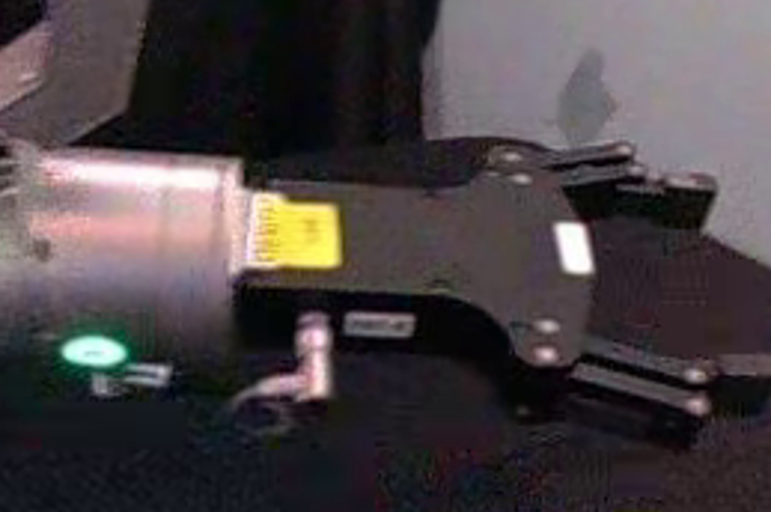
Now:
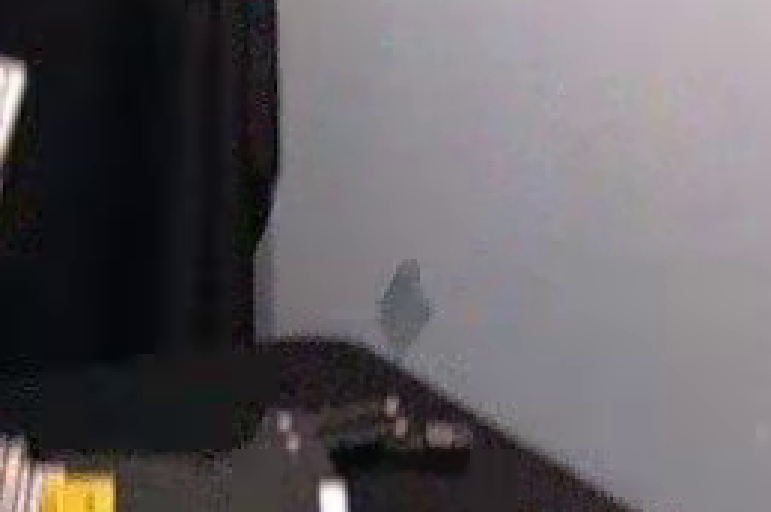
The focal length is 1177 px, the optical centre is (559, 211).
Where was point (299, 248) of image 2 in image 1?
[470, 46]
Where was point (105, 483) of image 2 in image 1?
[327, 212]
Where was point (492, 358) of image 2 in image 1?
[683, 151]
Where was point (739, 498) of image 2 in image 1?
out of view
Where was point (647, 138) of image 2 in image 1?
out of view
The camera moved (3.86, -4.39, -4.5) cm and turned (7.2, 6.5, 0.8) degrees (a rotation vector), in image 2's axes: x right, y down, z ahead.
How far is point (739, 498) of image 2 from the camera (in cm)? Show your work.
Match in image 1: out of view, so can't triangulate
Estimated depth: about 61.8 cm
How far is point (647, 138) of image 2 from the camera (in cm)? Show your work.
Match in image 1: out of view, so can't triangulate
Estimated depth: about 64.8 cm
